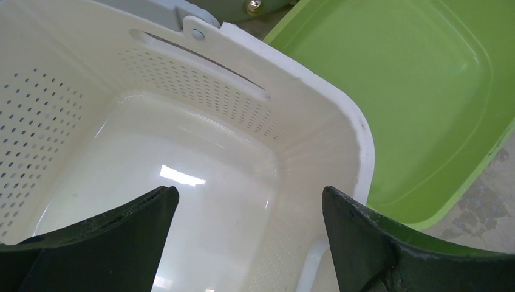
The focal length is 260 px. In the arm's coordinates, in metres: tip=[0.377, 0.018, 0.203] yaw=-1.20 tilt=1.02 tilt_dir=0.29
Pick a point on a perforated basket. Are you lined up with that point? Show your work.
Perforated basket: at (145, 106)
Spot straight below the gripper: (233, 193)
Offset right in the image ≈ -0.114 m
Offset up in the image ≈ 0.107 m
Image right, in the arm's axes = (cos(yaw), sin(yaw)) = (cos(-1.20), sin(-1.20)) = (0.362, -0.932)
Image up, in the arm's axes = (-sin(yaw), cos(yaw)) = (0.932, 0.362)
Move = offset right × image right + offset up × image up = -0.114 × (0.362, -0.932) + 0.107 × (0.932, 0.362) = (0.058, 0.145) m
Target = tip + move = (0.377, 0.018) + (0.058, 0.145) = (0.435, 0.163) m
Distance to move = √(0.058² + 0.145²) = 0.156 m
Lined up (within 0.02 m)? 0.156 ≥ 0.02, so no
